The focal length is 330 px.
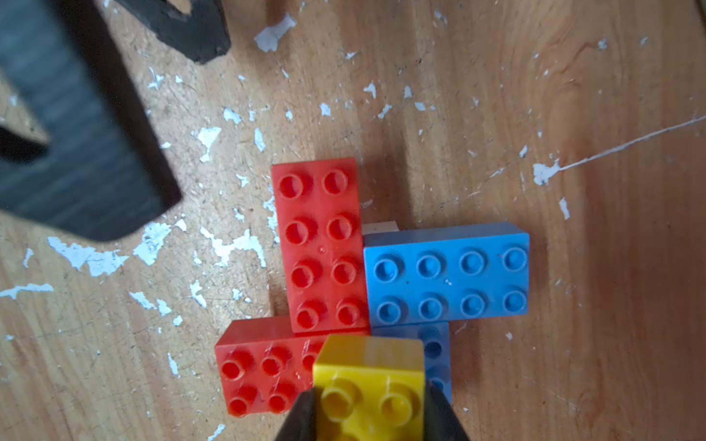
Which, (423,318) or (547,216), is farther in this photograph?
(547,216)

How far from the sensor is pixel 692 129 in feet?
0.499

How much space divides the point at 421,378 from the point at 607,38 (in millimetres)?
168

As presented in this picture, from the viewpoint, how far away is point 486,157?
0.522ft

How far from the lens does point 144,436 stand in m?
0.196

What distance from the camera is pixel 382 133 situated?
0.160 meters

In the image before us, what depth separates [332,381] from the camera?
88 mm

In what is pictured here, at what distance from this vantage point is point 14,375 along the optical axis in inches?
7.58

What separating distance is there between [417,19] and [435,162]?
6.2 cm

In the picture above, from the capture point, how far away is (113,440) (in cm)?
19.7

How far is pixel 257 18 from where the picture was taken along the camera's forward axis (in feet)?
0.505

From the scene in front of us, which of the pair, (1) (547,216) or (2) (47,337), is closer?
(1) (547,216)

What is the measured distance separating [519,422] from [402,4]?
217 mm

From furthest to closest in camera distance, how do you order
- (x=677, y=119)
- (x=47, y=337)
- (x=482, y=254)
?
(x=47, y=337) > (x=677, y=119) > (x=482, y=254)

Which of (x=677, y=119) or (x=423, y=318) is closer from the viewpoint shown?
(x=423, y=318)

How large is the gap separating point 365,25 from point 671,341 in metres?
0.226

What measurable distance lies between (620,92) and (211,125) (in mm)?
199

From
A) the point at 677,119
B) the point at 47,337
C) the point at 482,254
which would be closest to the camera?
the point at 482,254

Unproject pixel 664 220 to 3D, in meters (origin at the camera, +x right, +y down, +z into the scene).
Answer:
(0.162, 0.000, 0.160)

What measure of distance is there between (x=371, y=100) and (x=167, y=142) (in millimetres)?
101

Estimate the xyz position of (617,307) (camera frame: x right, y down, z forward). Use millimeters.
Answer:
(144, 44, 169)

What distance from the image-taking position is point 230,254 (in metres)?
0.174

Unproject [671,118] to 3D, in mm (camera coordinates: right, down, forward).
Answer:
(157, -47, 152)
